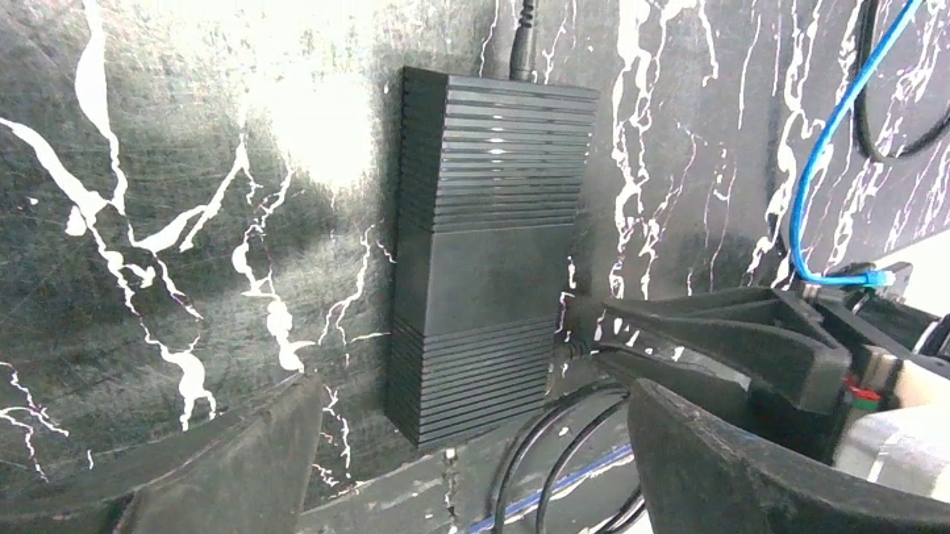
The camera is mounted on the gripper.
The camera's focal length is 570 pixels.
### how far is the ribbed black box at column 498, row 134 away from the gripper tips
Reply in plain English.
Distance is 9.1 cm.

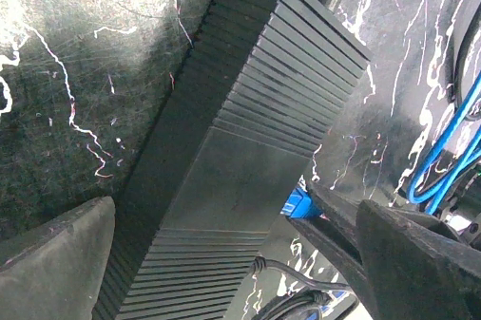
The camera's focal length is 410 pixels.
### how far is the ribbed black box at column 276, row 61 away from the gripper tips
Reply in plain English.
Distance is 5.4 cm.

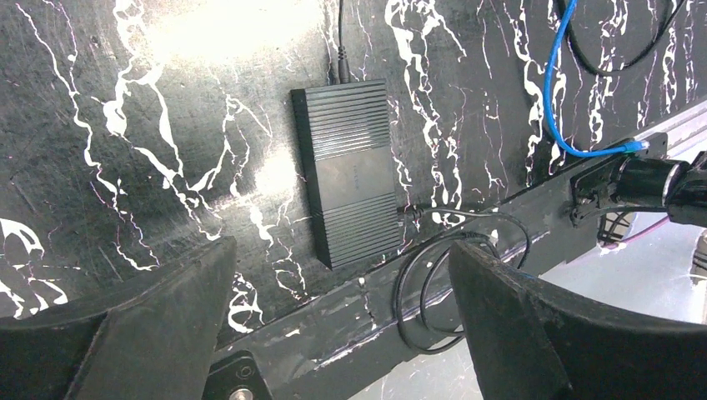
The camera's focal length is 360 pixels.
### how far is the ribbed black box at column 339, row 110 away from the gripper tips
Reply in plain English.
Distance is 13.9 cm.

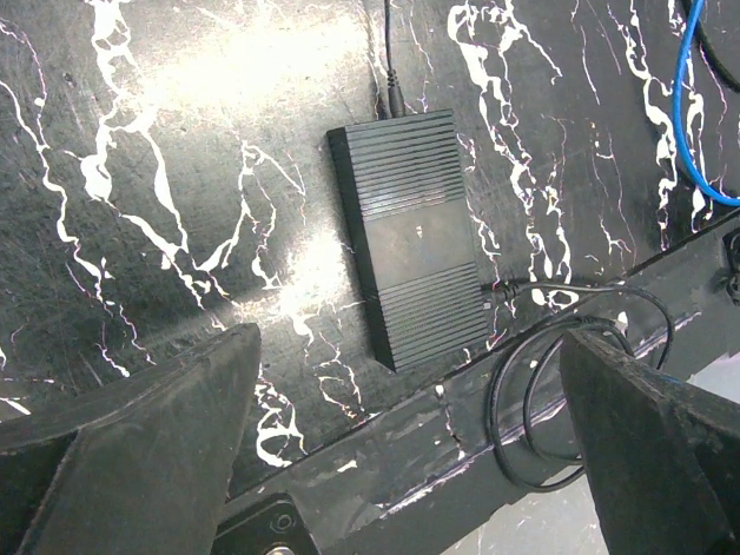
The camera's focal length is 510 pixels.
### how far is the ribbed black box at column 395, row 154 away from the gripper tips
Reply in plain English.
Distance is 15.0 cm.

